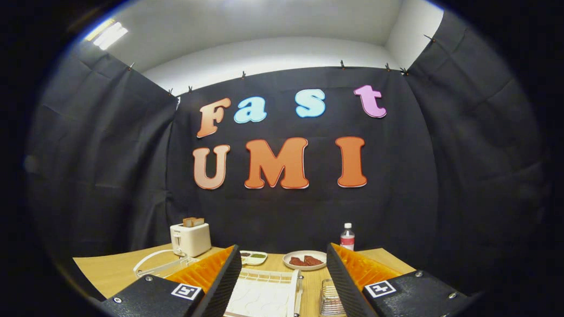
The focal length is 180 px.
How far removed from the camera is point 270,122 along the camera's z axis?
1106 millimetres

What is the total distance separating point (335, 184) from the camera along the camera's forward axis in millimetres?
905

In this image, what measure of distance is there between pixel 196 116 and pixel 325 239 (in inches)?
52.96

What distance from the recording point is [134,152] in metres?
0.911

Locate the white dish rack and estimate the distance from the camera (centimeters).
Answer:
[266,300], 32.3 centimeters

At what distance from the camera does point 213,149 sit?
1.136 meters

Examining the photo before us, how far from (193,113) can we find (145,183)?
0.732 metres

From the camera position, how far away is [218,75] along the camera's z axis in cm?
147.5

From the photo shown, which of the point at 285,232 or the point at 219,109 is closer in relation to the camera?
the point at 285,232

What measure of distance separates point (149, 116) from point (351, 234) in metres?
1.572

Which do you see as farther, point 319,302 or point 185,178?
point 185,178

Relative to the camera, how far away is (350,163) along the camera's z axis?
3.023 feet

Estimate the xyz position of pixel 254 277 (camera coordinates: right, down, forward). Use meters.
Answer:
(-0.096, 0.466, 0.473)

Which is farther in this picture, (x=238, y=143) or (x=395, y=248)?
(x=238, y=143)

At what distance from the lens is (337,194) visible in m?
0.886

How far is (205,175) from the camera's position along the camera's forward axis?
1093 mm

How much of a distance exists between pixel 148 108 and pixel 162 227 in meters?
1.047

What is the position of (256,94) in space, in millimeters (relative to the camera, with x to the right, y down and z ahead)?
(-181, -537, 1209)

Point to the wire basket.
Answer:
(329,299)

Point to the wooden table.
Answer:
(114, 275)
